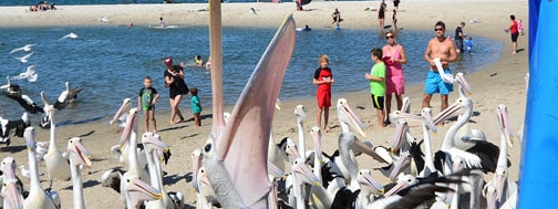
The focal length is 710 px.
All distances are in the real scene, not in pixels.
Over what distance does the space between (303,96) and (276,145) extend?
7.58 m

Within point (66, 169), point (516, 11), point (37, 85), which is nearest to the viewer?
point (66, 169)

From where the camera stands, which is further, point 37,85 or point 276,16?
point 276,16

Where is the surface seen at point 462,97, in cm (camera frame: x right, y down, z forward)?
(222, -8, 845)

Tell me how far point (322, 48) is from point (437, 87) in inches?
567

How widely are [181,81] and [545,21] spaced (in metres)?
12.3

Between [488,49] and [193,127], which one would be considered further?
[488,49]

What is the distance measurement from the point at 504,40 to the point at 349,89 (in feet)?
39.1

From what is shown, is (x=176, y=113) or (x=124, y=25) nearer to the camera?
(x=176, y=113)

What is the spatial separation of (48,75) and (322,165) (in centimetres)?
1550

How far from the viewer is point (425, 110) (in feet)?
25.8

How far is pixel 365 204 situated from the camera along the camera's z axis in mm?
5798

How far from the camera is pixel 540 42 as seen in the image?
1.48 metres

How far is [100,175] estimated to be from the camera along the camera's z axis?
9.34m

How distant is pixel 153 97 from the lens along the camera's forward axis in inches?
500

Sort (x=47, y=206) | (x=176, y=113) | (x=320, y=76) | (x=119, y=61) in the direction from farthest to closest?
(x=119, y=61), (x=176, y=113), (x=320, y=76), (x=47, y=206)

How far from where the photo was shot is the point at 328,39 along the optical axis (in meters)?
28.5

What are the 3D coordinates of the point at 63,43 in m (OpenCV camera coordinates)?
(-8.89, -2.52, 29.82)

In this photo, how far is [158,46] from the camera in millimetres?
27478

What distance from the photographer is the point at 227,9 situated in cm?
4104

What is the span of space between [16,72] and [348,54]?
10.4m

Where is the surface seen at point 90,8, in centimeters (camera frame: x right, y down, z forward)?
(-1221, -624, 4664)

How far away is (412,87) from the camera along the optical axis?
53.9 feet
